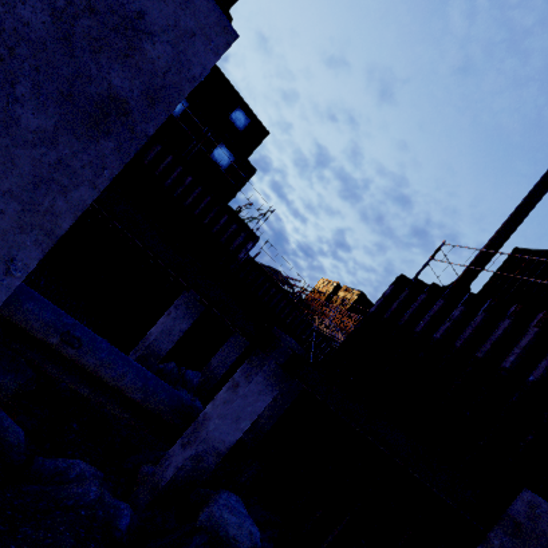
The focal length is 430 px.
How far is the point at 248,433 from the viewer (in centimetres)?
1412

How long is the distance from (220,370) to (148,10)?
18.1 m

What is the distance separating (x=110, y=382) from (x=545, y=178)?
36.4ft

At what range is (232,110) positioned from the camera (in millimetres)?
21497

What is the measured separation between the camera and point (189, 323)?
12131mm

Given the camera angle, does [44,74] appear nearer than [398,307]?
Yes

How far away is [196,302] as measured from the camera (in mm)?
12110

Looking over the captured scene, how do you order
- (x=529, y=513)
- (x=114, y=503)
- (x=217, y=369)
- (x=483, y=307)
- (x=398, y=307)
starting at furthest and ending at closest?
(x=217, y=369)
(x=398, y=307)
(x=483, y=307)
(x=114, y=503)
(x=529, y=513)

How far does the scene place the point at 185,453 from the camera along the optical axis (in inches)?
290

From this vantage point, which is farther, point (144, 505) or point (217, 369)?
point (217, 369)

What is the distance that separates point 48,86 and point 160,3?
0.39 m

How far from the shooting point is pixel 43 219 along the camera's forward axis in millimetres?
1214

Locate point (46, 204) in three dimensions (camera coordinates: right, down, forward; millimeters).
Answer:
(-658, -194, 1211)

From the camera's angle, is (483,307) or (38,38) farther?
(483,307)

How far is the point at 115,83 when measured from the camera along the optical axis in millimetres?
1250

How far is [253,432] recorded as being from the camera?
1400 cm

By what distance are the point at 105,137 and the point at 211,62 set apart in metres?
0.40

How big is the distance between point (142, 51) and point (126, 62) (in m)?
0.06

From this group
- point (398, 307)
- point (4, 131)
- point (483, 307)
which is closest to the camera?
point (4, 131)

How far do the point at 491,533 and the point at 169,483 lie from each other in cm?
527

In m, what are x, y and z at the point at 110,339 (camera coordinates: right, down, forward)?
(-6.15, 2.50, 15.36)

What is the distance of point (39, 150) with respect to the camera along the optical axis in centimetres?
118

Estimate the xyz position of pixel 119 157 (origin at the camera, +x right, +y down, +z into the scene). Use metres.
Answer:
(-0.46, -0.34, 1.29)
